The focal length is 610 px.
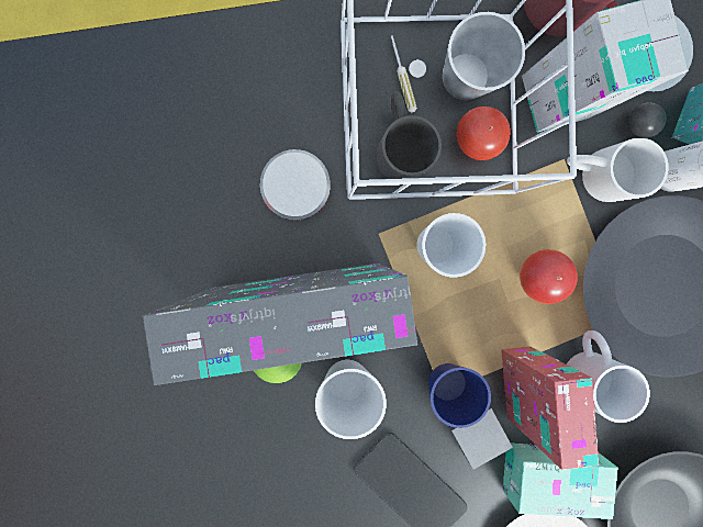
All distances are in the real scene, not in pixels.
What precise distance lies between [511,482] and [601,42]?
0.519m

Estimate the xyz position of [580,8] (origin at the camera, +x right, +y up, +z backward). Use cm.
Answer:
(25.8, 28.8, -68.3)

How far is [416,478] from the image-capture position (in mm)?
776

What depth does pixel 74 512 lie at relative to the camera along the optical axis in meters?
0.767

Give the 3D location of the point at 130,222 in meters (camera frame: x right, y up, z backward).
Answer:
(-0.277, 0.052, -0.758)

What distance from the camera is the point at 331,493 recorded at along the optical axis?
2.560 ft

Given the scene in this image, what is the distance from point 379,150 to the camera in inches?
28.18

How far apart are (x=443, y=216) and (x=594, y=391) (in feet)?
0.889

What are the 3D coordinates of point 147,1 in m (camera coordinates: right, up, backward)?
(-0.461, 0.593, -1.371)

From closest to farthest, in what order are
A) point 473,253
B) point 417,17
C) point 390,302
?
point 390,302 < point 473,253 < point 417,17

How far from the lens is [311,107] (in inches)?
30.01

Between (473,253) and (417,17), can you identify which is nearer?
(473,253)

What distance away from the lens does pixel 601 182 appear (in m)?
0.731

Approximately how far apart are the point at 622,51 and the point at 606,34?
0.021m

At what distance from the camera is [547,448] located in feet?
2.094

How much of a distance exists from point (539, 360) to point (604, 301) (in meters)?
0.147

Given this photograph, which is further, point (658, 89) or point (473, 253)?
point (658, 89)

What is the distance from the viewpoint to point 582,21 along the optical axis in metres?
0.724

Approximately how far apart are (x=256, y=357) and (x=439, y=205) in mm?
382

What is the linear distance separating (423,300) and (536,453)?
0.772 feet

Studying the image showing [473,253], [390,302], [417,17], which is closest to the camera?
[390,302]

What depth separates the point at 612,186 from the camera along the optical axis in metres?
0.710

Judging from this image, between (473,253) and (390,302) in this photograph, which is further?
(473,253)
